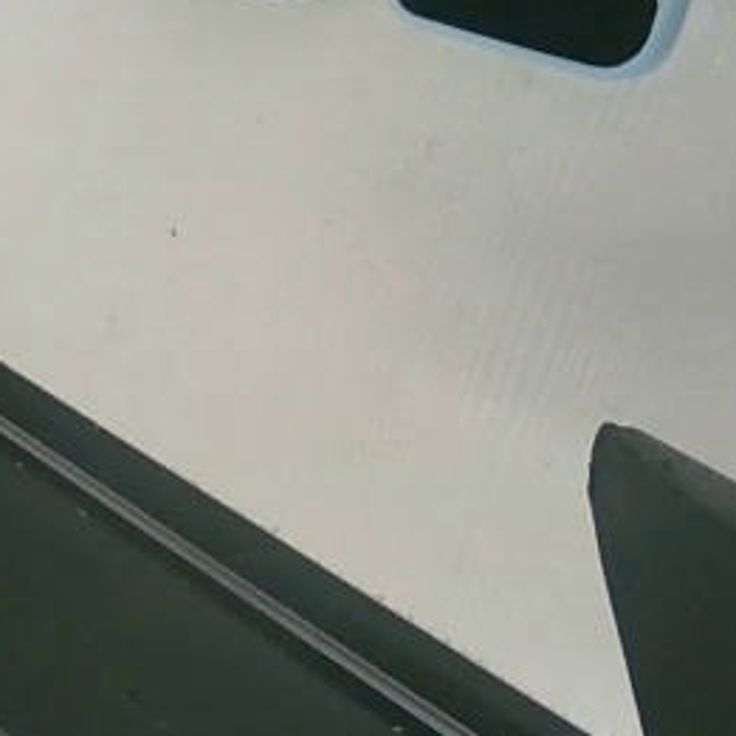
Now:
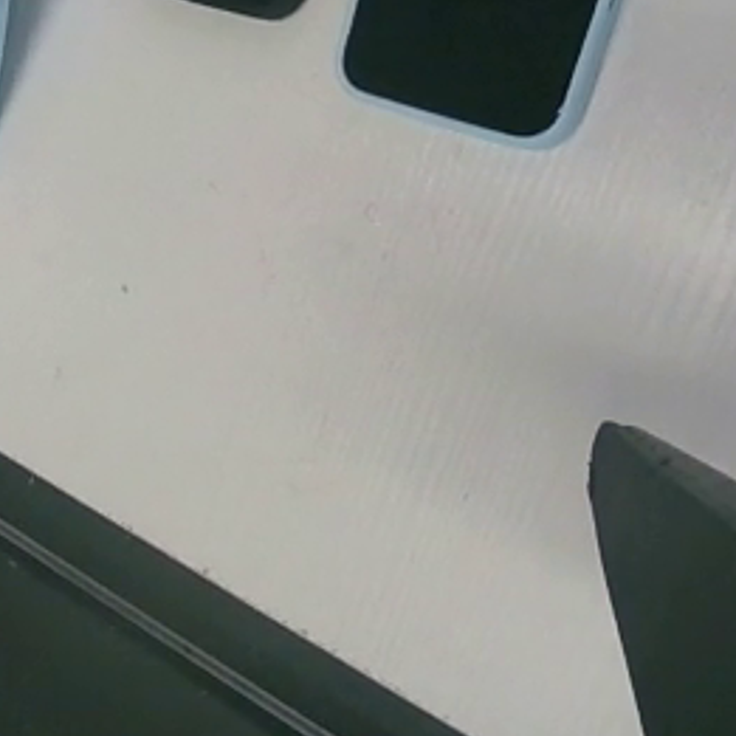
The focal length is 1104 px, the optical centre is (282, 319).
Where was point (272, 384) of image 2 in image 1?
[335, 339]
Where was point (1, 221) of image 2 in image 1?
[43, 161]
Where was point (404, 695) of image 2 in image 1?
[488, 665]
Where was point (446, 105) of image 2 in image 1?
[514, 31]
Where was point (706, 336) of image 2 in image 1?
out of view
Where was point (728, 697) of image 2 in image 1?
on the gripper
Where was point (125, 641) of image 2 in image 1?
[201, 596]
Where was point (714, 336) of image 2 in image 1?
out of view
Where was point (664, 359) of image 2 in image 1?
out of view
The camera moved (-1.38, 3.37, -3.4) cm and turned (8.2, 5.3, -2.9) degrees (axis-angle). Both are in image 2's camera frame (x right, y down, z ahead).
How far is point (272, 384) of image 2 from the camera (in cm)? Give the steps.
Match in image 1: (335, 339)
Lens distortion: small
Corrected for the turn = (335, 339) rotated by (-8.2, -5.3, 2.9) degrees = (228, 499)
Disparity in y = 499 − 384 = 115 px
Pixels from centre = 499 − 319 = 180 px
Depth = (focal length × move down − pixels from centre × move ahead) / disparity = (1104 × 3.37 − 180 × (-3.4)) / 115 = (3720.48 − (-612)) / 115 = 4332.48 / 115 = 37.7 cm
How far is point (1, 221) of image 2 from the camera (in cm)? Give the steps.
Match in image 1: (43, 161)
Lens distortion: small
Corrected for the turn = (43, 161) rotated by (-8.2, -5.3, 2.9) degrees = (-59, 304)
Disparity in y = 304 − 221 = 83 px
Pixels from centre = 304 − 319 = -15 px
Depth = (focal length × move down − pixels from centre × move ahead) / disparity = (1104 × 3.37 − (-15) × (-3.4)) / 83 = (3720.48 − 51) / 83 = 3669.48 / 83 = 44.2 cm
